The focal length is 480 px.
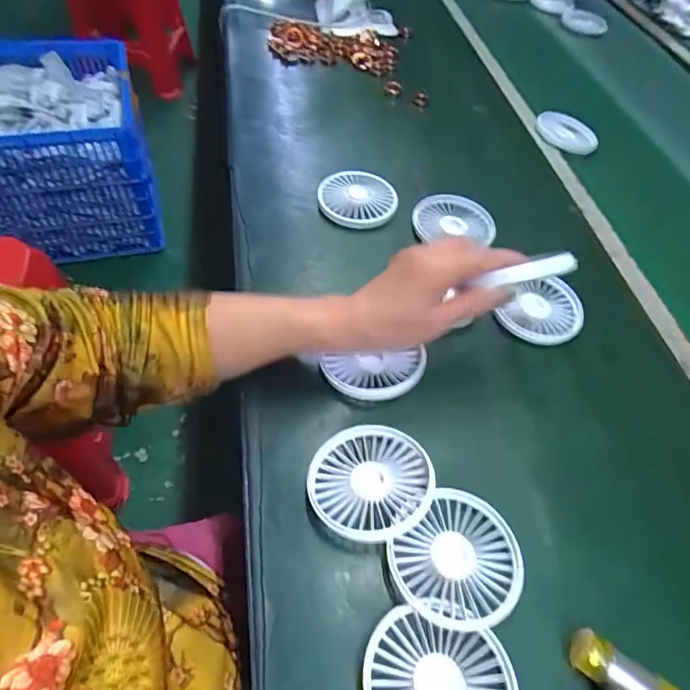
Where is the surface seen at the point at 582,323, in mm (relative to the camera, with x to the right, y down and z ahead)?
(232, -21, 458)

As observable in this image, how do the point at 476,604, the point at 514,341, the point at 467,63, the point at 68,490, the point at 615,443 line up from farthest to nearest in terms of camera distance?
the point at 467,63 > the point at 514,341 > the point at 615,443 > the point at 476,604 > the point at 68,490

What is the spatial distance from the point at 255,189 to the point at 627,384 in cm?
45.0

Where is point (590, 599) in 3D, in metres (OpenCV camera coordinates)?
(0.171, 0.178, 0.329)

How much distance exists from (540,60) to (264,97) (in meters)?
0.716

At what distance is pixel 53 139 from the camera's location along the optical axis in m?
1.007

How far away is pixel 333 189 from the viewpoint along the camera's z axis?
53.2cm

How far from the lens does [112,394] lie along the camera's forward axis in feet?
1.206

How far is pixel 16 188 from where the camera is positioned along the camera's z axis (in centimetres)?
108.3

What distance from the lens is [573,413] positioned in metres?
0.407

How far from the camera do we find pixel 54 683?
0.193 m

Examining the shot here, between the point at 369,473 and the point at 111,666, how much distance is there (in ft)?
0.607

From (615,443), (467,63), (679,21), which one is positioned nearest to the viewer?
(615,443)

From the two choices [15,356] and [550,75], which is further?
[550,75]

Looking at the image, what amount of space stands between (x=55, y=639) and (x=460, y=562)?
0.758ft

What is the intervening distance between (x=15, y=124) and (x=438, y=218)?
1051 mm

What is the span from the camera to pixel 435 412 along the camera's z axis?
1.370ft

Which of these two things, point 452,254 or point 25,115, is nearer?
point 452,254

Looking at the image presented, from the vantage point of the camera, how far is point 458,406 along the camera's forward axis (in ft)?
1.378

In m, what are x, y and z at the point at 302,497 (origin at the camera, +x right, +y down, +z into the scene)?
(-0.031, 0.114, 0.359)

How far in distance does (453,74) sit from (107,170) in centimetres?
82.6

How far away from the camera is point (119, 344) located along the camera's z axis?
34.8 cm
